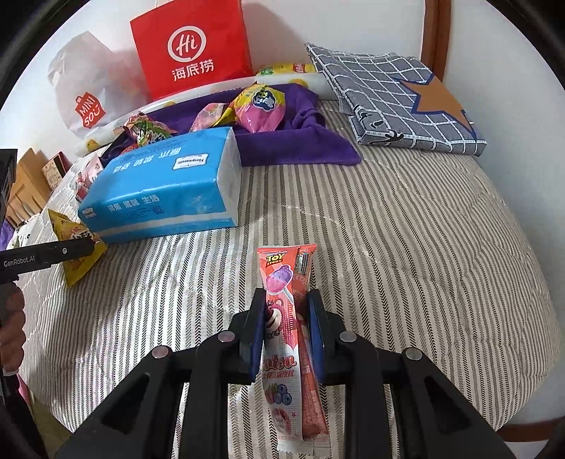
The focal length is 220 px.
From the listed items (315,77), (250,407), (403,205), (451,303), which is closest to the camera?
(250,407)

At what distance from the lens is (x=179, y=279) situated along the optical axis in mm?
152

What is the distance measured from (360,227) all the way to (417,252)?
53 millimetres

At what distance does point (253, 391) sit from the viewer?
0.108m

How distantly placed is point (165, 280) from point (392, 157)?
27.5cm

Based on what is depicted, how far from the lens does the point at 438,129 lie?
0.803 ft

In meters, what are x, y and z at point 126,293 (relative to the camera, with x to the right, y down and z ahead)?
(-0.136, 0.046, 0.144)

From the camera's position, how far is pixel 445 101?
0.257 metres

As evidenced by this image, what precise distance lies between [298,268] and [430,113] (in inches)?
14.06

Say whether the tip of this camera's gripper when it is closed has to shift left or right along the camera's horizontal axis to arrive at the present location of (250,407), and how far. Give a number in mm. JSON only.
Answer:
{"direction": "left", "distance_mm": 23}

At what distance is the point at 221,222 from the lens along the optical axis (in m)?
0.168

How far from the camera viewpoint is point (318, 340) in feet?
0.259

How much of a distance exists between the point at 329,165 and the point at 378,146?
0.275 feet

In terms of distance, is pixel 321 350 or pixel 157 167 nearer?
pixel 321 350

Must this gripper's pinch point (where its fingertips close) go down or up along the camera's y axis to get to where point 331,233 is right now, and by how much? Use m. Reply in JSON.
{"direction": "up", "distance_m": 0.041}

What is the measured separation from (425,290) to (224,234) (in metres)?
0.166

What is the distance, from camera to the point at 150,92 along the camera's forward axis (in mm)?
333

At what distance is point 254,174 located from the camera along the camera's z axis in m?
0.218

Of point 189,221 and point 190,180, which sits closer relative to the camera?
point 190,180

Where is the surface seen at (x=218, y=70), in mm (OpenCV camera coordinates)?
(-136, -337, 319)

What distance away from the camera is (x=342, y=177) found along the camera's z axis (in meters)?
0.209

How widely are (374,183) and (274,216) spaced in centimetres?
10.8

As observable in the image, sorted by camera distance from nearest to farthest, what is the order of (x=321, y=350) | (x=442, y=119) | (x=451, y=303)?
(x=321, y=350), (x=451, y=303), (x=442, y=119)

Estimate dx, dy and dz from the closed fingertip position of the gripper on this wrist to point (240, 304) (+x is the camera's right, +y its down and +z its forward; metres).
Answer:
(-0.032, 0.007, 0.011)

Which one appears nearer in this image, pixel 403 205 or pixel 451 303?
pixel 451 303

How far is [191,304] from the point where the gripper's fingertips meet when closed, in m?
0.071

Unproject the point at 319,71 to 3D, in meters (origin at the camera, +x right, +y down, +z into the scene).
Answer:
(0.069, -0.355, 0.355)
